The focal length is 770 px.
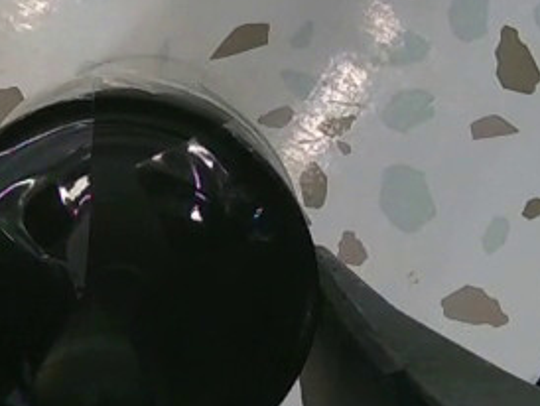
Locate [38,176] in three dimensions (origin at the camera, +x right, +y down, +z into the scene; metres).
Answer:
(-0.035, -0.004, 0.112)

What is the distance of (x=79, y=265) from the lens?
0.367 ft

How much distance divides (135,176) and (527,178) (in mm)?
158

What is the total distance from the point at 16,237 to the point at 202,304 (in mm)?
29

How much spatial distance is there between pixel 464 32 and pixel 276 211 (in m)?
0.131

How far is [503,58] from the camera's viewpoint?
9.02 inches

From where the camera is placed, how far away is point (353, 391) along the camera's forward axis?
0.103 m

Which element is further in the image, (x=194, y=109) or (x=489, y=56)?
(x=489, y=56)

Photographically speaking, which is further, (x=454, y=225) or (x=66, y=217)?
(x=454, y=225)

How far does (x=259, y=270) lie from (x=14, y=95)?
12.7 centimetres

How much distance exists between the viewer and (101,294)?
0.110 m

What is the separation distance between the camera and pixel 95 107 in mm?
113

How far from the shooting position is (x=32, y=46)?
0.694 ft

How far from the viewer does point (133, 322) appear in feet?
0.348

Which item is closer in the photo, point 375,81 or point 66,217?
point 66,217

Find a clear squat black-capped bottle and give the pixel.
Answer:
(119,245)

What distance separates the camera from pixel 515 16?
227mm

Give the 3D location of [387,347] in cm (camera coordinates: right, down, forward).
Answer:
(1.4, 1.7, 9.8)
